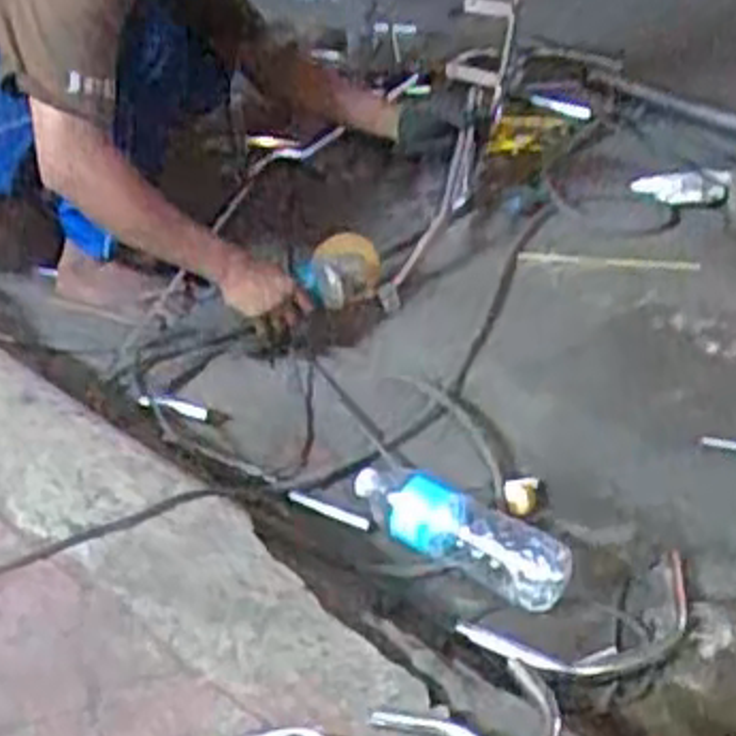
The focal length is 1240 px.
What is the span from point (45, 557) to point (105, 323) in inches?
29.26

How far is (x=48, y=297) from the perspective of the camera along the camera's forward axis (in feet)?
6.20

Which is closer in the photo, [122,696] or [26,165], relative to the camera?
[122,696]

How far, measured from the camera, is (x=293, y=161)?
2061 mm

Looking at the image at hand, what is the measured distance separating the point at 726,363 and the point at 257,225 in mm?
1006

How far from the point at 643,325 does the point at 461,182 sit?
0.52m

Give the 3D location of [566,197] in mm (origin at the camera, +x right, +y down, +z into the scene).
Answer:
(308, -265, 1912)

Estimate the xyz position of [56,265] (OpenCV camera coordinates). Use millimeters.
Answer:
(-448, -147, 1822)

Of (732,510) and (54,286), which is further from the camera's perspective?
(54,286)

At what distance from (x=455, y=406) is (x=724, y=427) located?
1.127 feet

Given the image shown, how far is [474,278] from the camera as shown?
190.2 cm

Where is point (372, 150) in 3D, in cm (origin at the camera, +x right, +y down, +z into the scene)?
(0.8, -36.4, 209.0)

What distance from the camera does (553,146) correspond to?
2027mm

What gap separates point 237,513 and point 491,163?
0.99m

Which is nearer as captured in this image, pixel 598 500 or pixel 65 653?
pixel 65 653

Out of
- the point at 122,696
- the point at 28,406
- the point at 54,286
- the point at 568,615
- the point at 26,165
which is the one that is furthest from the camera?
the point at 54,286

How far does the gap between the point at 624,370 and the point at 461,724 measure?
73.1 cm

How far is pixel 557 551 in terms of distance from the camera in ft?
4.20

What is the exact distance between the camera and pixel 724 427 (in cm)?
149.7

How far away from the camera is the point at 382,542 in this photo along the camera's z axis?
1.38 m

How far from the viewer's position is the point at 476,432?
155.3cm

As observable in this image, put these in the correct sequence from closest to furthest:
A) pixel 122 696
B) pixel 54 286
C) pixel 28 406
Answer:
pixel 122 696
pixel 28 406
pixel 54 286

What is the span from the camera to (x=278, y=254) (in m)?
1.67
